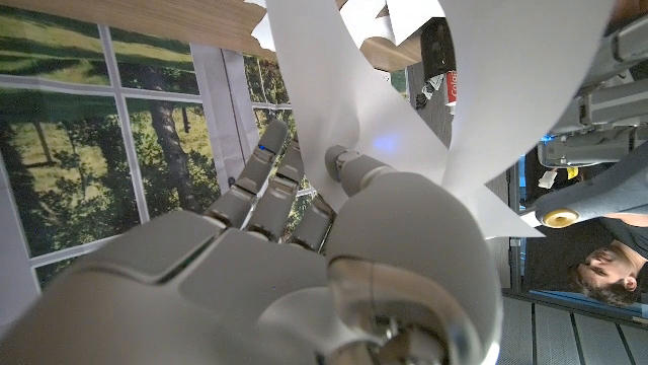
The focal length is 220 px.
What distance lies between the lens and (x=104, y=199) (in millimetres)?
323

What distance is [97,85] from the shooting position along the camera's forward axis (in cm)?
32.0

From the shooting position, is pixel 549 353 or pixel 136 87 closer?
pixel 136 87

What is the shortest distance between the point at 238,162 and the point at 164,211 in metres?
0.15

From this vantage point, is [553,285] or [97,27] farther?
[553,285]

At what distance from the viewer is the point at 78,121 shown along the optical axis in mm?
305

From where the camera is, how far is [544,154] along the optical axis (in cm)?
18.2

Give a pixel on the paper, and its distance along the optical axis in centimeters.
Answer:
[380,117], 13.6 centimeters

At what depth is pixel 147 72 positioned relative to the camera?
36.1 cm

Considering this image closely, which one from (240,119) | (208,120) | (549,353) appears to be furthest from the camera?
(549,353)

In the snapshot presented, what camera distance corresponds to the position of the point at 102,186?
0.32 meters

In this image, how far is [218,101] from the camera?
0.44 m

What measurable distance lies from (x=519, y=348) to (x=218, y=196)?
2.00 meters

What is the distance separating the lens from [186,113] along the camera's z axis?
1.312 ft

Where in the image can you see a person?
(608, 269)

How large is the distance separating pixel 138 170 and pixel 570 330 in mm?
2377

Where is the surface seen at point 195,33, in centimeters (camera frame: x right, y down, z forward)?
(-22.6, -24.7, 38.6)

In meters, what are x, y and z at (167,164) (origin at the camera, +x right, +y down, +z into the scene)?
(-0.267, -0.039, 0.376)

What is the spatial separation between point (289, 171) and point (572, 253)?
222.7 cm
